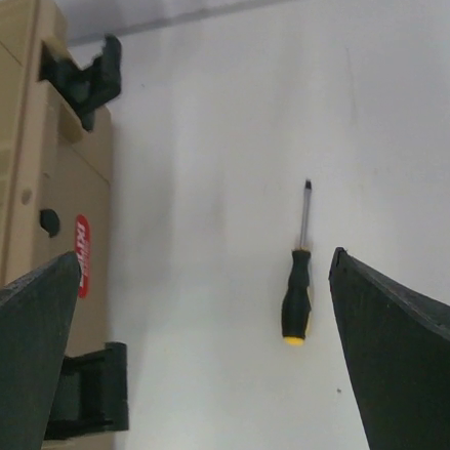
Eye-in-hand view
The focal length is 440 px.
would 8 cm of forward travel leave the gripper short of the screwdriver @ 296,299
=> Yes.
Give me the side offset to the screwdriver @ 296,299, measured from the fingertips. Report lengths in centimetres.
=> Right: 7.6 cm.
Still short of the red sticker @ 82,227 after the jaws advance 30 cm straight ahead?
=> No.
